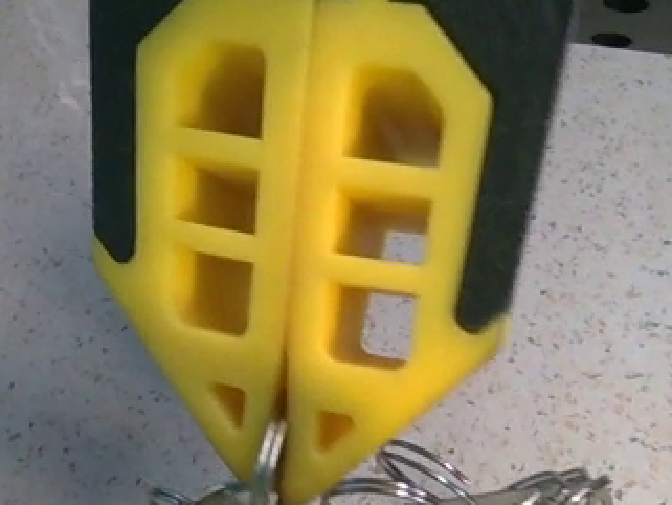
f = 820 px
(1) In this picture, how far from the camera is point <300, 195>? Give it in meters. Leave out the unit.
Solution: 0.09
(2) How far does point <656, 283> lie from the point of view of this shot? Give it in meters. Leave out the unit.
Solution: 0.33
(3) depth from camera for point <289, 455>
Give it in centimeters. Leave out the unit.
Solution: 10
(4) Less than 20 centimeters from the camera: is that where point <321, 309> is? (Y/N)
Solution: Y
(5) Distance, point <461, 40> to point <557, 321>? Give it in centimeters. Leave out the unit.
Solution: 25
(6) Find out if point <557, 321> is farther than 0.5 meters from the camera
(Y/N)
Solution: N
